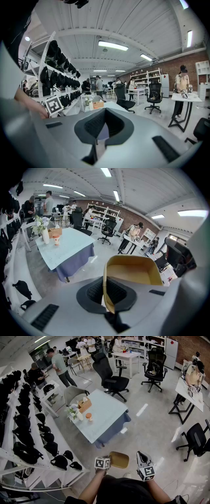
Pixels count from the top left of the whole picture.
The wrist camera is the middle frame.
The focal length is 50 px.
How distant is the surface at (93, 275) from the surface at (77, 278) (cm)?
The segment joining the surface at (77, 278) and the surface at (93, 275) has a length of 36.0 centimeters.

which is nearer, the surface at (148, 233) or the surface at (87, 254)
From the camera's viewpoint, the closer of the surface at (148, 233) and the surface at (87, 254) is the surface at (87, 254).

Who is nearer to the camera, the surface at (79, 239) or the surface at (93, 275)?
Of the surface at (79, 239) and the surface at (93, 275), the shallower in depth is the surface at (79, 239).

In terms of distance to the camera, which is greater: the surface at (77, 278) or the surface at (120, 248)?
Looking at the surface at (77, 278) and the surface at (120, 248), the one further back is the surface at (120, 248).

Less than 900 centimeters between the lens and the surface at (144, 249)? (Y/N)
Y

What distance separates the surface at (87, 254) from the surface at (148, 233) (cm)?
A string stretched from the surface at (87, 254) to the surface at (148, 233) would measure 494.3 centimeters.

